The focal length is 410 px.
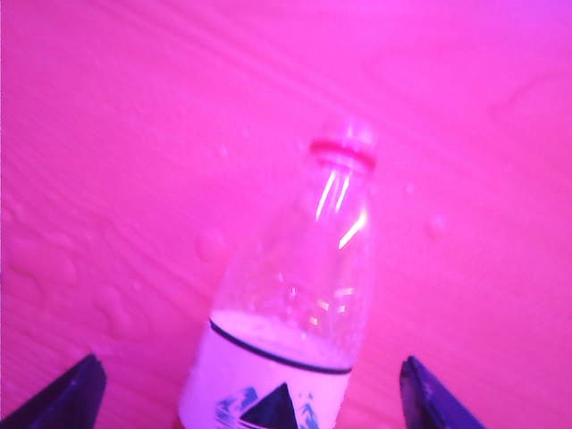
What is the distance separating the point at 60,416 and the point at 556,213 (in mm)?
224

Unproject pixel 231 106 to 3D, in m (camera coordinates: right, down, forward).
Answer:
(-0.033, -0.059, 0.226)

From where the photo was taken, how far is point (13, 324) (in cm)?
21.8

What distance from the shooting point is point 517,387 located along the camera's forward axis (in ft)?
0.649

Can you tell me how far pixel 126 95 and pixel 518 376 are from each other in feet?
0.830

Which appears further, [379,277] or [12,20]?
[12,20]

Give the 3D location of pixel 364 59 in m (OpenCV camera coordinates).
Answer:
(0.040, -0.085, 0.224)

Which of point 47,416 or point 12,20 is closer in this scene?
point 47,416

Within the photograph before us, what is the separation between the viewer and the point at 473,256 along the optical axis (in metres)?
0.207

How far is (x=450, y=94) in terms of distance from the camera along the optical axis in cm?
21.9

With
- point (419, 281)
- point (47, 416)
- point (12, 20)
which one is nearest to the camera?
point (47, 416)

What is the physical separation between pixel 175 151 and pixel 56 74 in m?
0.085

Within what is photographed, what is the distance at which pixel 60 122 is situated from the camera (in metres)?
0.231

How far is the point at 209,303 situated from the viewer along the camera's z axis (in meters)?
0.213

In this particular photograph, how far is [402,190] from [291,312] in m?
0.086

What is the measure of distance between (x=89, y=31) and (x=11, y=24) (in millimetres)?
51

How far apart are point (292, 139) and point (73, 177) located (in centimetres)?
12.3

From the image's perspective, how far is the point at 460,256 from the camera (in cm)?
20.7

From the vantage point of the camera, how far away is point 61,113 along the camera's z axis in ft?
0.761

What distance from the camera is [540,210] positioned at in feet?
0.681

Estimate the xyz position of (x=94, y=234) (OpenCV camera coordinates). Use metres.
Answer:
(-0.107, 0.012, 0.222)

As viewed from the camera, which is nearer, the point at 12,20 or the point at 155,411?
the point at 155,411

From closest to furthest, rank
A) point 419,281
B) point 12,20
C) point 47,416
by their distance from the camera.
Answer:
point 47,416
point 419,281
point 12,20
